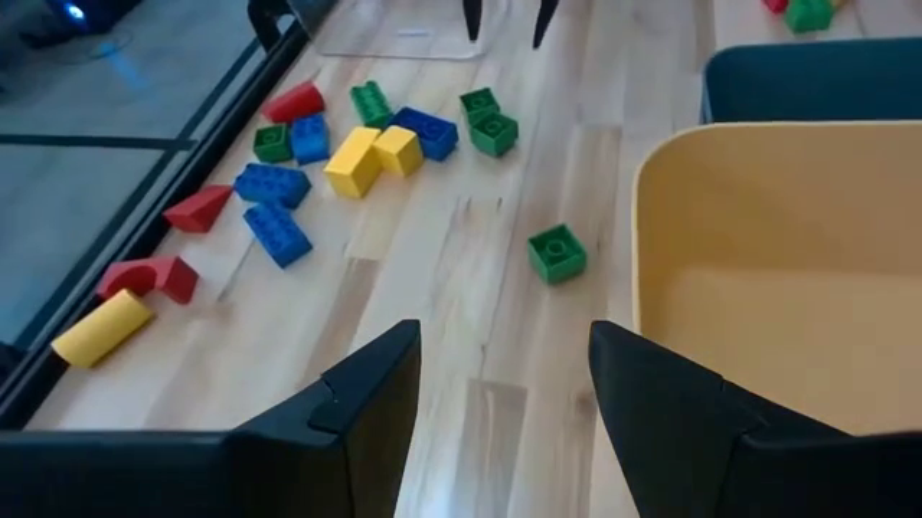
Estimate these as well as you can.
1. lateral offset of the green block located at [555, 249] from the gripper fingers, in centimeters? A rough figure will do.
Right 5 cm.
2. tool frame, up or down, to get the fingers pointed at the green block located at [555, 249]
Down.
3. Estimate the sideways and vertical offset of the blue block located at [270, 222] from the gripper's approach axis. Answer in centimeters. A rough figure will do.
Left 18 cm / down 5 cm.
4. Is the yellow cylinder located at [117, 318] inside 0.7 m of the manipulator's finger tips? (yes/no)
Yes.
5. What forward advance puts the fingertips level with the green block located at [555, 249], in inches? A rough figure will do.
About 9 in.
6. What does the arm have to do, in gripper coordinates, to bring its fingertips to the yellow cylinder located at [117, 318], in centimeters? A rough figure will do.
Left 28 cm / down 11 cm / forward 22 cm.
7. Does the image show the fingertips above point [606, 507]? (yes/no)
Yes.
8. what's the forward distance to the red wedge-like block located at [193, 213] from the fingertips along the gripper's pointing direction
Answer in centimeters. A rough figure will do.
About 31 cm.
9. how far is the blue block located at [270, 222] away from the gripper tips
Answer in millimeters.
About 338 mm.
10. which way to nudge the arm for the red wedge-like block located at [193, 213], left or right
Left.
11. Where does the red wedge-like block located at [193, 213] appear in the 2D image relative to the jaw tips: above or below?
Above.
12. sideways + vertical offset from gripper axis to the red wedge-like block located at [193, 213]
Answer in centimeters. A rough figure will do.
Left 25 cm / down 4 cm.
